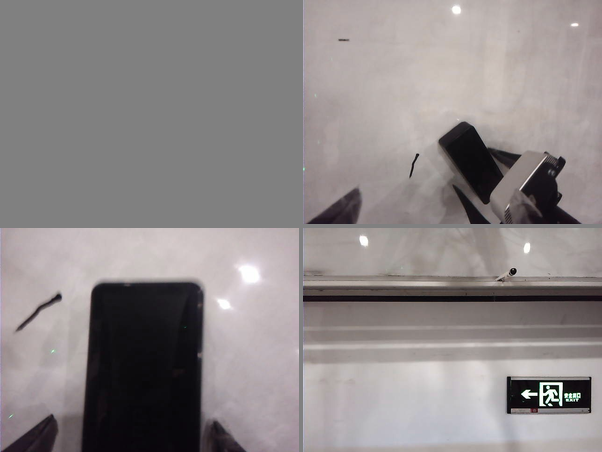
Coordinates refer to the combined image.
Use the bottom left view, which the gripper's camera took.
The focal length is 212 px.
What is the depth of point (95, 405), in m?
0.110
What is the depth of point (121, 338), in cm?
11.0
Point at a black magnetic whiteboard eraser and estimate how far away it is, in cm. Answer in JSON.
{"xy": [142, 368], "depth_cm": 10.7}
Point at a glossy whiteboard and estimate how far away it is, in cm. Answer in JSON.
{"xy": [252, 359], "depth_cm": 10.7}
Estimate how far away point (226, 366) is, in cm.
10.9
